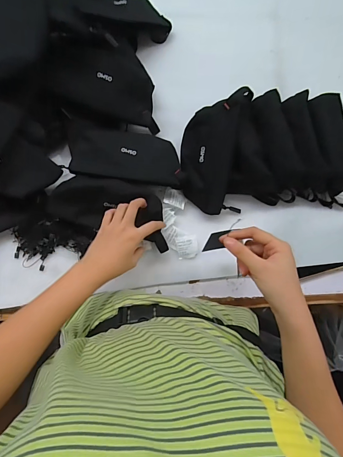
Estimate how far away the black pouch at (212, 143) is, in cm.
53.1
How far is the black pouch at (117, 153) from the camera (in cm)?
53.7
